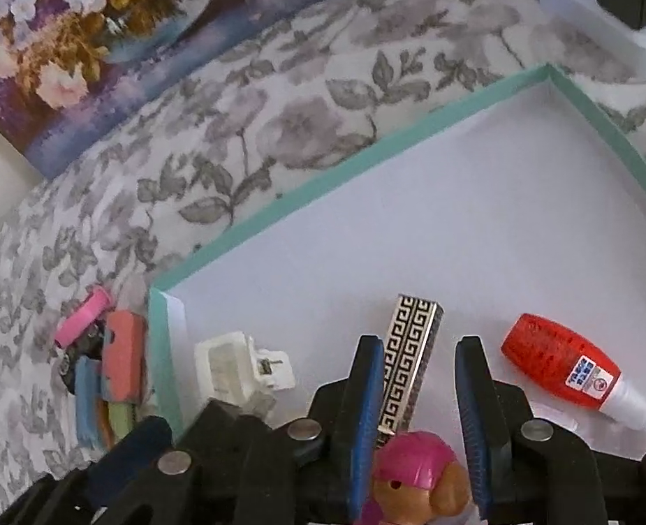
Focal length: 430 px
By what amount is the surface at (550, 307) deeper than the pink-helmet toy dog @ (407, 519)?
by 36 mm
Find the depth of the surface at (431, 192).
232 mm, roughly.
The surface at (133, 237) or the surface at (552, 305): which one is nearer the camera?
The surface at (552, 305) sits closer.
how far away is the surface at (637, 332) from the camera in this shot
About 154 mm.
